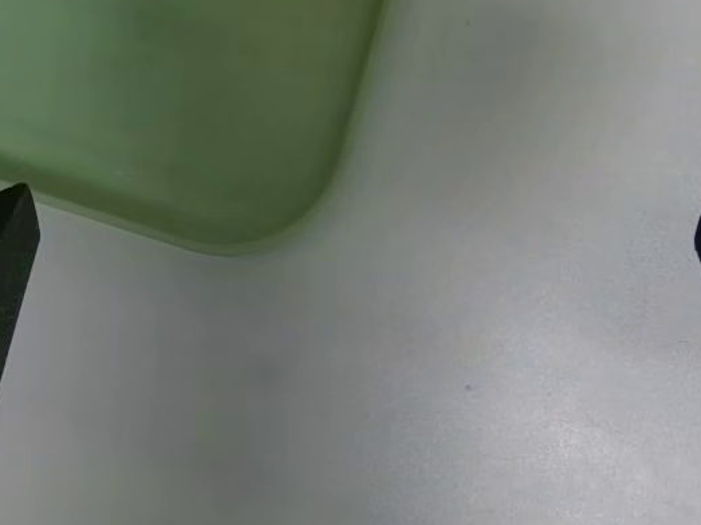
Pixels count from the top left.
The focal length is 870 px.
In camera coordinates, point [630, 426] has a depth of 23.9 centimeters.
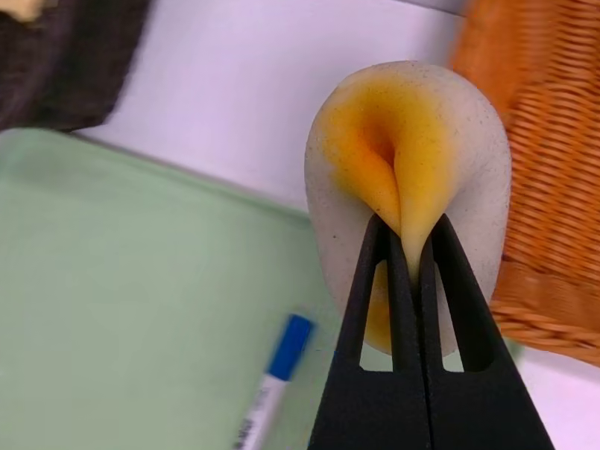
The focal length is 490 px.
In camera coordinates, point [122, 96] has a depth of 37.5 centimeters.
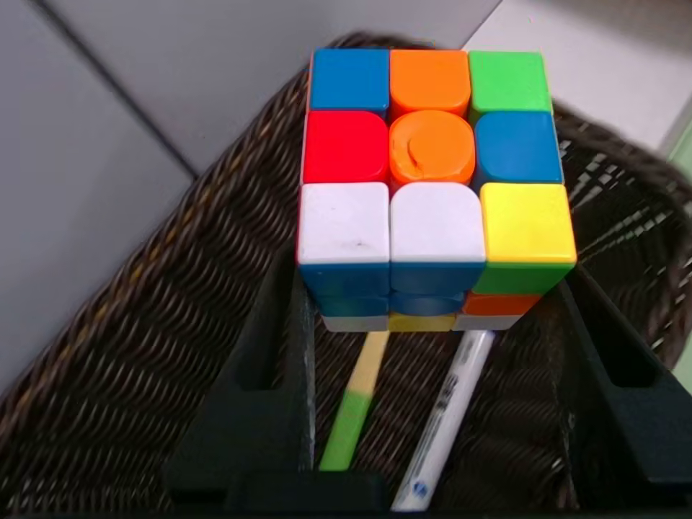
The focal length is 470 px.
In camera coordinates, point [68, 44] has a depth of 14.2 centimeters.
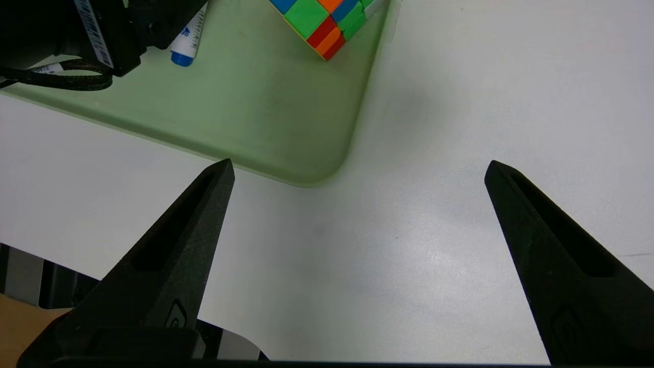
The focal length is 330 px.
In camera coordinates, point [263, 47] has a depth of 23.5 centimeters.
